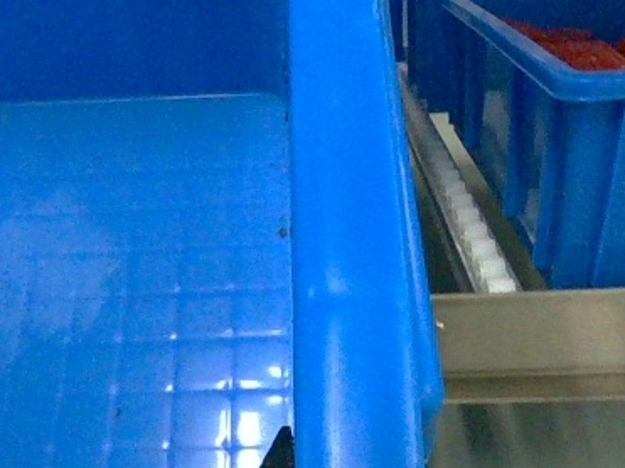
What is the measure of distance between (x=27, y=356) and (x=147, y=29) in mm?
149

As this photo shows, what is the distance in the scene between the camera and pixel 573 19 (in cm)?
93.0

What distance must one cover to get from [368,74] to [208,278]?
17.9 centimetres

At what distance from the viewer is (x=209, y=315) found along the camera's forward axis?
26.7 centimetres

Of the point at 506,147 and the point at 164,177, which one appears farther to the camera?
the point at 506,147

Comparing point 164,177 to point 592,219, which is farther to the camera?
point 592,219

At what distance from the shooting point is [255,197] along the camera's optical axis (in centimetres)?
29.9

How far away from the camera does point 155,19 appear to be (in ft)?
0.967

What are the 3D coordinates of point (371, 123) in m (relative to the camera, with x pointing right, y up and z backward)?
(0.009, 0.017, -0.105)

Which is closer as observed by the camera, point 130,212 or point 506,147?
point 130,212

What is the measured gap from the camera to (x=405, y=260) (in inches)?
3.67

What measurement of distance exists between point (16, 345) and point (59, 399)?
31 millimetres

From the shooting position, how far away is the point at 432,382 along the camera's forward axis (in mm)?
88

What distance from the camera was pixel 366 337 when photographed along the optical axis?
8.7cm

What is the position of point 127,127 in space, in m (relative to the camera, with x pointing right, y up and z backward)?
(-0.088, 0.050, -0.320)

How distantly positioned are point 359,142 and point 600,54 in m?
0.839

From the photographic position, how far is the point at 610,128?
492mm
